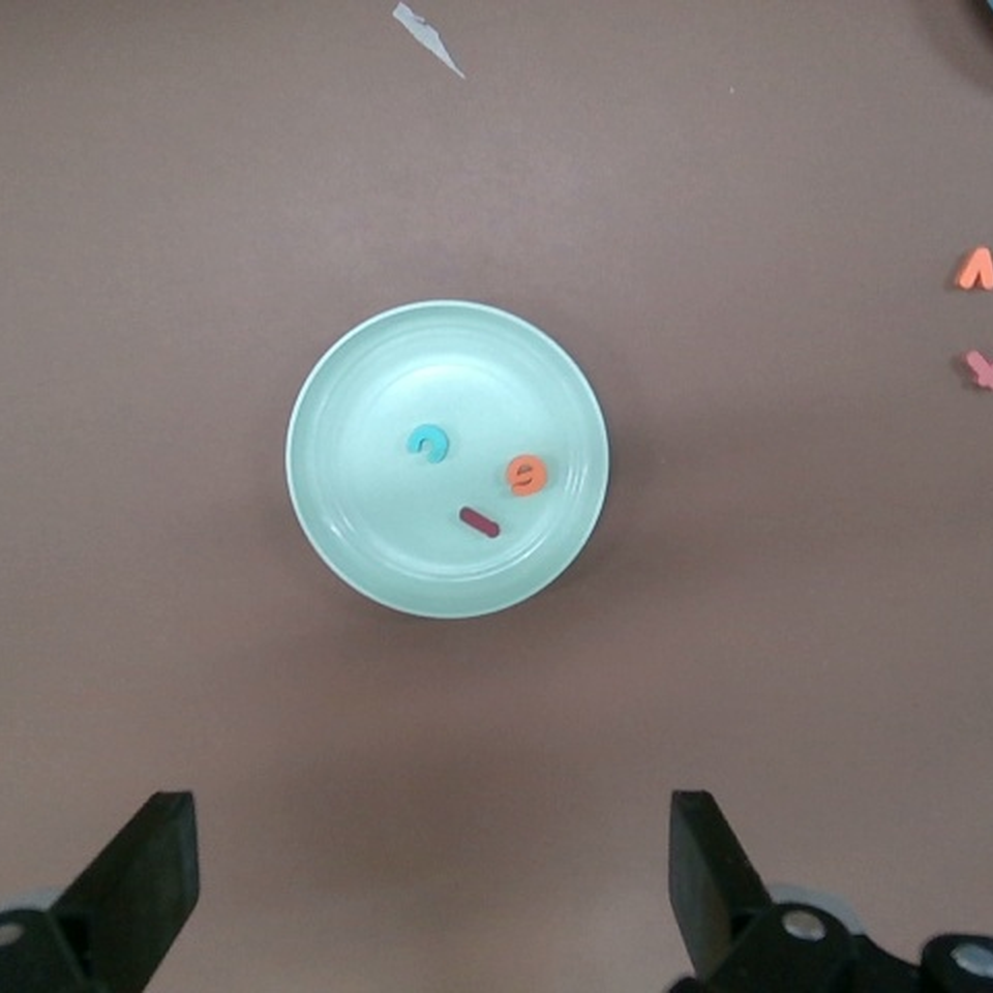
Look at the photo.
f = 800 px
**Question:** Looking at the green plate near <454, 367>, how wide is it (millimetres)? Just the number.
**Answer:** 197

